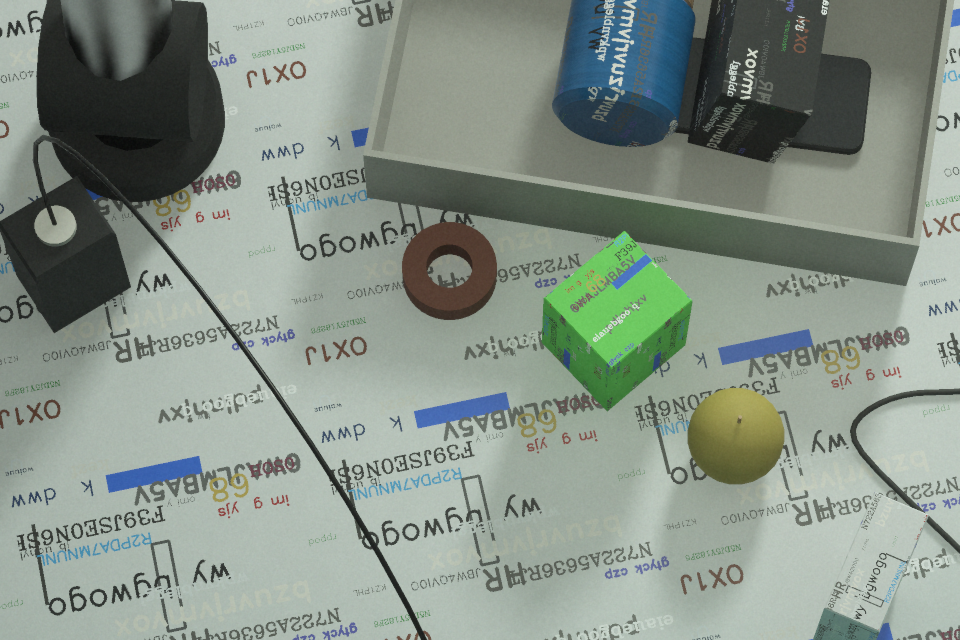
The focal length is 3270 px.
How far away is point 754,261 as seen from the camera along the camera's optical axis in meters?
2.269

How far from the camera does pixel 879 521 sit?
2.021m

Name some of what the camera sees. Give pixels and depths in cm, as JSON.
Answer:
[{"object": "box", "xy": [615, 320], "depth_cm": 216.1}]

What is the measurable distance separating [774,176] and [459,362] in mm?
259

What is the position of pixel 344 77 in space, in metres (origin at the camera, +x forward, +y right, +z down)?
(2.319, -0.096, -0.172)

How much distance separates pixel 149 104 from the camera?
2.180 metres

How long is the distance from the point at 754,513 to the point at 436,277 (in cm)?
27.5

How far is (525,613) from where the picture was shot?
2.181 meters

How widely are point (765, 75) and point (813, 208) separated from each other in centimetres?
12.0

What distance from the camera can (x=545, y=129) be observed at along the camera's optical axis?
7.550ft

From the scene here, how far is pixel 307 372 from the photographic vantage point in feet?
7.354

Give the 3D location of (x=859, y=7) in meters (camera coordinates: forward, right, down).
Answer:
(2.334, 0.271, -0.223)

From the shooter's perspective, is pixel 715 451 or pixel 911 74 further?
pixel 911 74

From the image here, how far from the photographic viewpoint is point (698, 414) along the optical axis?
2.181 m

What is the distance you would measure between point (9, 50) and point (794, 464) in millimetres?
630

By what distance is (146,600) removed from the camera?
86.04 inches
